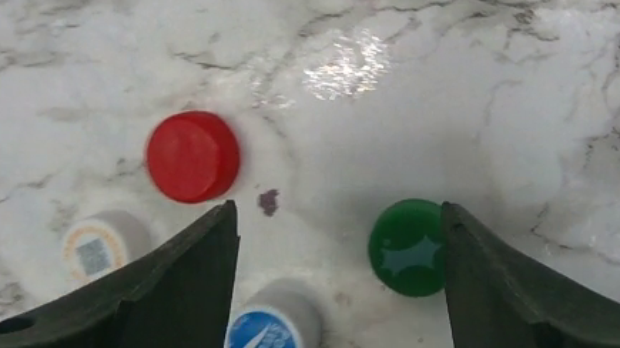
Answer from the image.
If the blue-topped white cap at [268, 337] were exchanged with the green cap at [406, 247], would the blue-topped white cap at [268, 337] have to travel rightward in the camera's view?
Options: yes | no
yes
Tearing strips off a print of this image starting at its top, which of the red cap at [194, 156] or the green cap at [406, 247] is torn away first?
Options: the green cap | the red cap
the red cap
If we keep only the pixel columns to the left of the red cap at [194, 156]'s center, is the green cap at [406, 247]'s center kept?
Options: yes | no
no
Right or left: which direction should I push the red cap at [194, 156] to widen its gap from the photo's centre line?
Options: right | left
left
